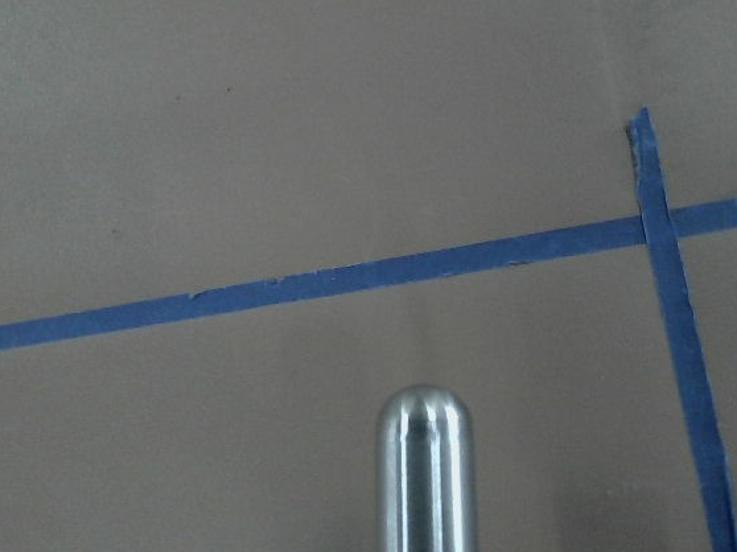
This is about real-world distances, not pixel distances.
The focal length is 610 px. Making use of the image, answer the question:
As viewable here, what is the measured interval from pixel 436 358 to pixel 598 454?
0.200ft

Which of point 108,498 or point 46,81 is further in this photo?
point 46,81

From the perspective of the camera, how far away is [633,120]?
20.9 centimetres

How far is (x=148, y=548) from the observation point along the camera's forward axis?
8.79 inches

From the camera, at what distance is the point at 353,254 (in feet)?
0.729

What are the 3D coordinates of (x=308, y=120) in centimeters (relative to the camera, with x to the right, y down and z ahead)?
(-2.3, -5.8, 23.2)

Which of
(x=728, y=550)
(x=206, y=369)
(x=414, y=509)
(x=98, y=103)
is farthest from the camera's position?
(x=98, y=103)

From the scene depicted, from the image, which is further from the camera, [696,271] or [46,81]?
[46,81]

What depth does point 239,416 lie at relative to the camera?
22.3cm

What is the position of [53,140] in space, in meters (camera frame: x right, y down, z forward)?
(-0.127, -0.055, 0.252)

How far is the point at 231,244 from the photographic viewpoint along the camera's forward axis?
0.231 metres

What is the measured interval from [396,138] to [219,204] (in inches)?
2.80

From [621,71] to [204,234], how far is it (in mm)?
162

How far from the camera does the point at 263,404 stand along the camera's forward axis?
222 millimetres

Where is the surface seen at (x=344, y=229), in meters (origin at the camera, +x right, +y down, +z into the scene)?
(-0.009, -0.017, 0.224)

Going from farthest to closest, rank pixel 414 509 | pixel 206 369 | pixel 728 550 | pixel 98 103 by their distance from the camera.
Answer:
pixel 98 103 > pixel 206 369 > pixel 728 550 > pixel 414 509

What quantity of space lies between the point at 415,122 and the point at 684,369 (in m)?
0.124

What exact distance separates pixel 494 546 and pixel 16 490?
0.179m

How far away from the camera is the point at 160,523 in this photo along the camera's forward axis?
0.734 ft

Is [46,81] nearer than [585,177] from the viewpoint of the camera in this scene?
No

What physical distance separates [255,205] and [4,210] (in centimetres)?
10.7

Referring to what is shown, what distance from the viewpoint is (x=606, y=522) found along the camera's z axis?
19.5cm

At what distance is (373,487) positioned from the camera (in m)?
0.210
